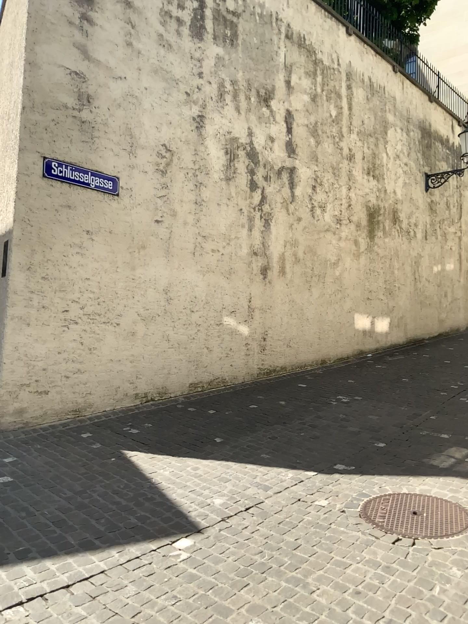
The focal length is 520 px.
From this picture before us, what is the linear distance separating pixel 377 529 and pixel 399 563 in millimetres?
394

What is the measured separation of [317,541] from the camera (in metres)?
3.13

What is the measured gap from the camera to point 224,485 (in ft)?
13.3

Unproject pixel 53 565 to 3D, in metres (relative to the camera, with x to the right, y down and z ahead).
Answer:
(-0.99, 1.39, 2.84)

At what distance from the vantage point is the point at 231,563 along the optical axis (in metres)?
2.88

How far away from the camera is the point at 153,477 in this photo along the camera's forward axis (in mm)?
4082

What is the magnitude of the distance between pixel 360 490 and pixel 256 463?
38.8 inches

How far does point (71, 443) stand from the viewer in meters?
4.72

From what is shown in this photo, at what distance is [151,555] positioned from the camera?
296 centimetres

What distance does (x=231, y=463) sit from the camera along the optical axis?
455cm

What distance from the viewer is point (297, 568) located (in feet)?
9.29

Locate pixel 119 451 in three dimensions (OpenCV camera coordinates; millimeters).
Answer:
(-1018, 1240, 4582)

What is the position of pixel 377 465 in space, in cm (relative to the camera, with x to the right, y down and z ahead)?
(123, 134, 448)

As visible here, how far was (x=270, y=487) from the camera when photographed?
4.02m
